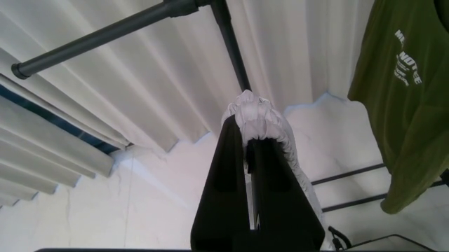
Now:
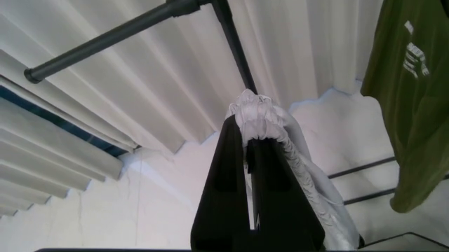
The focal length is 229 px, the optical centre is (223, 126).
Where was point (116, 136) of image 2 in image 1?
[108, 133]
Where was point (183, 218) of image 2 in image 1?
[174, 217]
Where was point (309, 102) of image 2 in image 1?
[303, 106]
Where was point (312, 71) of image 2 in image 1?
[308, 75]
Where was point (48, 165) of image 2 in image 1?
[36, 160]
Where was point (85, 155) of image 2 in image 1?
[75, 151]
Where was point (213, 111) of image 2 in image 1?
[208, 112]
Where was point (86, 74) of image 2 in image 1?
[81, 71]
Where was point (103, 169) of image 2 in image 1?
[93, 165]
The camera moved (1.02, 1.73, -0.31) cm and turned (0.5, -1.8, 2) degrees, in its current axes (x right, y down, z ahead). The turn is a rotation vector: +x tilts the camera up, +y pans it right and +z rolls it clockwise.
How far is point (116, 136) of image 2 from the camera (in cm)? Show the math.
Same point in image 1: (108, 133)
Lens distortion: small
With the camera's turn undone = (108, 133) rotated by (-0.5, 1.8, -2) degrees = (117, 139)
Disparity in y = 139 - 136 = 3 px, too small to triangulate
Depth: about 153.1 cm
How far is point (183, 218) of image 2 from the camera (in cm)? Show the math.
Same point in image 1: (174, 217)
Lens distortion: small
With the camera's turn undone = (174, 217) rotated by (-0.5, 1.8, -2) degrees = (185, 220)
Disparity in x = 185 - 183 = 2 px, too small to triangulate
Depth: about 136.3 cm
